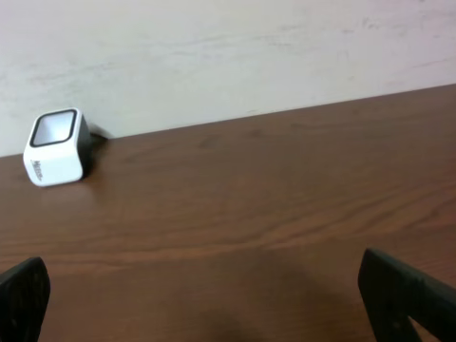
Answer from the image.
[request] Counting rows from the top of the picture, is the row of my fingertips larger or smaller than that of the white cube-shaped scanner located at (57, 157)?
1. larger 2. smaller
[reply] 1.
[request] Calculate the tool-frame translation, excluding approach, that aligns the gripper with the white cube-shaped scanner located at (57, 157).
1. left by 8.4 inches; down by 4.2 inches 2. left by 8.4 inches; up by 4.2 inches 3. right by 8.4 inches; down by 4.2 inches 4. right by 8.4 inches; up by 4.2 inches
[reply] 1.
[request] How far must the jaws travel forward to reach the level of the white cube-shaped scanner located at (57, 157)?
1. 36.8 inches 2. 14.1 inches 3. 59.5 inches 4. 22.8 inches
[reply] 2.
